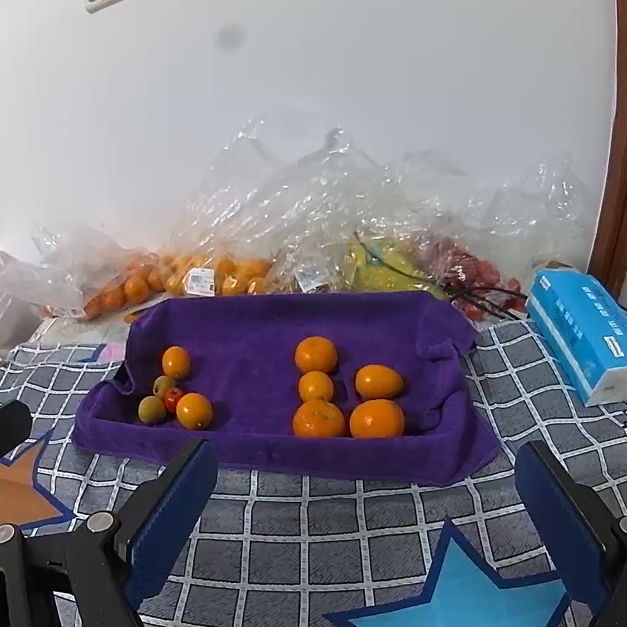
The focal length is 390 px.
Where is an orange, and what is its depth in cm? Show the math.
Position in the image: (375, 419)
Edges: (349, 418), (404, 418)
Apparent span = 404 - 349 = 55 px
True span ~ 4.2 cm
Depth = focal length * true span / apparent span = 390 * 4.2 / 55 = 29.8 cm
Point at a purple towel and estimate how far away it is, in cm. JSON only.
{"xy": [241, 343], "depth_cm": 42.3}
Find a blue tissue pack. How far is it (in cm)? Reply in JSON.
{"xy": [605, 357], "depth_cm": 30.4}
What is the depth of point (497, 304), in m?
0.450
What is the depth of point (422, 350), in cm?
37.8
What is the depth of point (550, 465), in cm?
9.2
